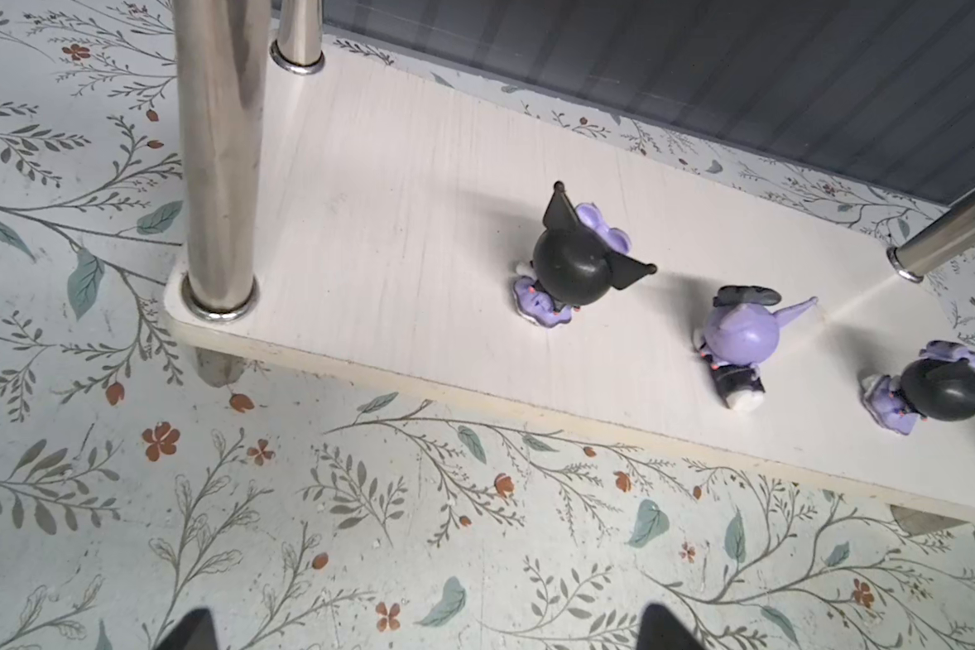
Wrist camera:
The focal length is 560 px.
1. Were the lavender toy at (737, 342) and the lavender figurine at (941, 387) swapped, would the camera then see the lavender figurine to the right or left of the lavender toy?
left
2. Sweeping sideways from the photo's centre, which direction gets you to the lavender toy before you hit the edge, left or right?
right
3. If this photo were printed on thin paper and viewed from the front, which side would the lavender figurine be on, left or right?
right
